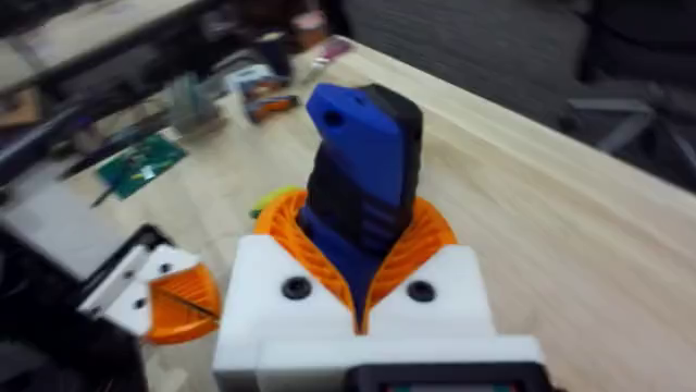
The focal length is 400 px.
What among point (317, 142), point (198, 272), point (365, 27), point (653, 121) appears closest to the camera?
point (198, 272)

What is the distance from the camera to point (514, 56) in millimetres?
2578

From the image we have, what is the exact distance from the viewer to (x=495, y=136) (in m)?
0.719

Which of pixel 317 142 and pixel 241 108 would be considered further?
pixel 241 108

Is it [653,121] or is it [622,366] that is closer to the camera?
[622,366]

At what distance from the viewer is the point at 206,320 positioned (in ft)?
1.163

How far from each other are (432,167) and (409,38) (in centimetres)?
275.1

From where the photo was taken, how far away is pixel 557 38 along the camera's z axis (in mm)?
2602

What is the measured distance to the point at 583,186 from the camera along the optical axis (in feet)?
1.926

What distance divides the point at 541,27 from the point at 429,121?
249.0cm

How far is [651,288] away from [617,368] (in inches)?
4.49

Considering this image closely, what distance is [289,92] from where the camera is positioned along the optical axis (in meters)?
1.054

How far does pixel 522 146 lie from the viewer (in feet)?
2.239

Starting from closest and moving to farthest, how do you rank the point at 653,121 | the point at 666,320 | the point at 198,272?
1. the point at 198,272
2. the point at 666,320
3. the point at 653,121

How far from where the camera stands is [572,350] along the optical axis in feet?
1.407

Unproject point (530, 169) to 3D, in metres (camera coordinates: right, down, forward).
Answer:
(0.285, -0.034, 0.639)

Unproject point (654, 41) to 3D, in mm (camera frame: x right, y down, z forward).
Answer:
(897, -442, 1182)

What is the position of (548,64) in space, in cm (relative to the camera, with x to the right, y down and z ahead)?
(118.5, -76.0, 240.4)

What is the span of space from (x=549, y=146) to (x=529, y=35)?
245.3 centimetres

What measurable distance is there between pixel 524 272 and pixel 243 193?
0.517 metres

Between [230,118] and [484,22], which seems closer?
[230,118]

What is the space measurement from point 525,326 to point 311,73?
2.838 feet

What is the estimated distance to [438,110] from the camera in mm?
824
